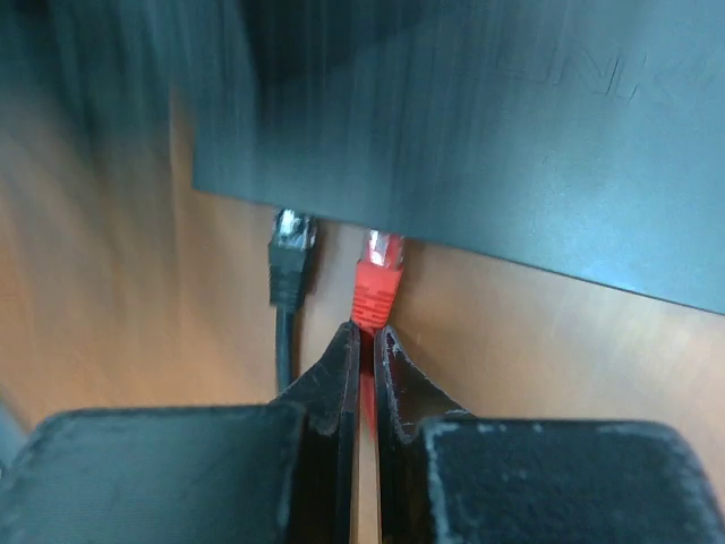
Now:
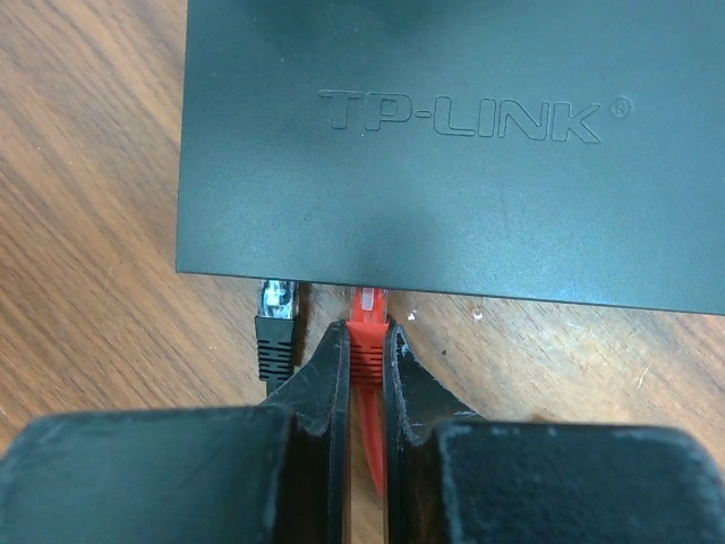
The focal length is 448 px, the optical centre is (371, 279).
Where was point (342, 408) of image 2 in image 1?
on the gripper
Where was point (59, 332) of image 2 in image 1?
hidden
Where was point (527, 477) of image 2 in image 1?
on the gripper
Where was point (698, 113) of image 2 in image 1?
out of view
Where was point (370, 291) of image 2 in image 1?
moved
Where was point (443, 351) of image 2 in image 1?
hidden
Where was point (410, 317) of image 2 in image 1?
hidden
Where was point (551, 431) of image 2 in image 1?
on the gripper
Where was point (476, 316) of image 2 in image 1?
hidden
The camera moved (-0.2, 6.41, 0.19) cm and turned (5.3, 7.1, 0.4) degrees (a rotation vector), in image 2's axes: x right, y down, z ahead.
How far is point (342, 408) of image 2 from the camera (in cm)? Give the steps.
Same point in image 1: it moves with the camera, so can't triangulate
Depth by eye ≈ 8.4 cm
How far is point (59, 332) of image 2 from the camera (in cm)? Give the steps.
Same point in image 1: hidden, so can't triangulate
Depth by eye ≈ 16.3 cm
